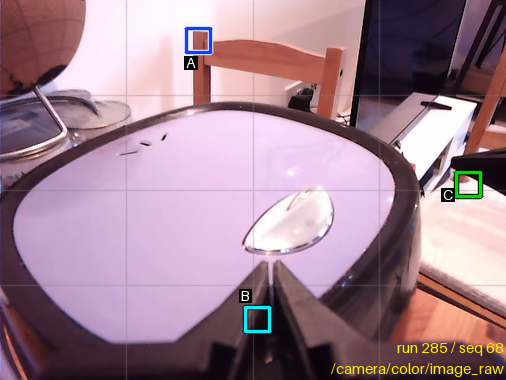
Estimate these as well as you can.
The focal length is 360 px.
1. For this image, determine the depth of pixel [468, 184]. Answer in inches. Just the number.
42.7
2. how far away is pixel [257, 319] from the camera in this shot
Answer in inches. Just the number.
3.9
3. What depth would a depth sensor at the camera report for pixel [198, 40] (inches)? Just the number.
31.3
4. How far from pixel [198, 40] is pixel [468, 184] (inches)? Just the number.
34.6
